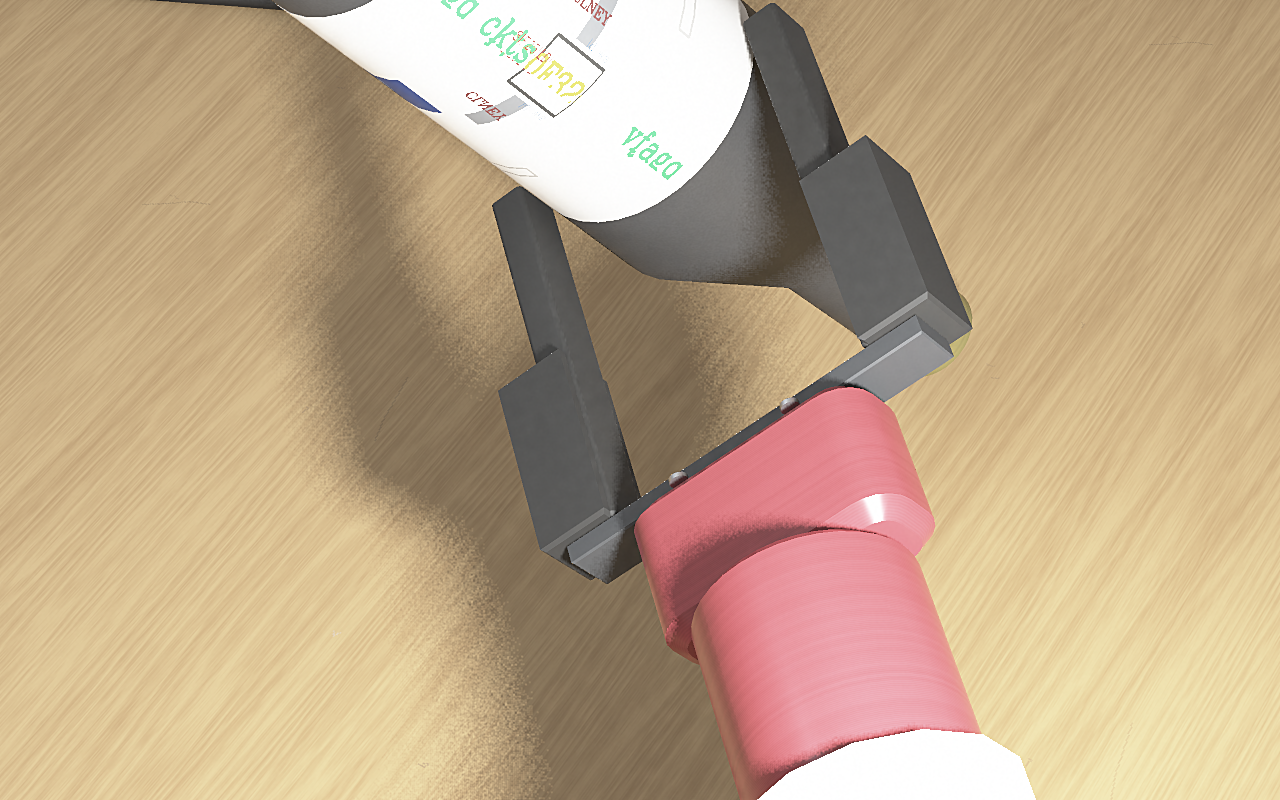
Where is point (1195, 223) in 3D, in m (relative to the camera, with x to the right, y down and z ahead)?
(0.180, -0.057, 0.978)

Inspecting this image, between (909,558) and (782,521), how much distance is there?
0.031m

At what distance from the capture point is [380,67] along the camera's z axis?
2.450ft

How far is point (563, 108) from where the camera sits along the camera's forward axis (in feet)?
2.488

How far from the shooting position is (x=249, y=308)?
3.096 ft

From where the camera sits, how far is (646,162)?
0.780m

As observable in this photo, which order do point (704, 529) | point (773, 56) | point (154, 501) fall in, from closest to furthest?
point (704, 529)
point (773, 56)
point (154, 501)

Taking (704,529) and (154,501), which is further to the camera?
(154,501)

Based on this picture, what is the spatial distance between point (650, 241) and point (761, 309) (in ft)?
0.476

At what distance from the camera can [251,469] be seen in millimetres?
901

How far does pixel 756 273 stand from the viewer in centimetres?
83.5

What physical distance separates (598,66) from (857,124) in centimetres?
26.4

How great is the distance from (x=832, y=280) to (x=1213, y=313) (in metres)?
0.152

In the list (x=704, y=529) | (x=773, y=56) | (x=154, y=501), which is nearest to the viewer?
(x=704, y=529)

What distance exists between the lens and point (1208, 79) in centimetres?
102.3

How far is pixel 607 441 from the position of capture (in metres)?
0.767

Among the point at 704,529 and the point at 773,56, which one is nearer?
the point at 704,529

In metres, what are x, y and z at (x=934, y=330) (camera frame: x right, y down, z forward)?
(0.070, -0.017, 0.719)

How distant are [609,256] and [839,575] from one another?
30.2 cm

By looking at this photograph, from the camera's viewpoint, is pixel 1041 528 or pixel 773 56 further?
pixel 1041 528

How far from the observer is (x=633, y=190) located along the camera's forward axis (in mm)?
787

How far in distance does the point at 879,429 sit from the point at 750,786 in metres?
0.094

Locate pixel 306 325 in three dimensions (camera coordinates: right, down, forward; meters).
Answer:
(-0.104, -0.023, 0.940)
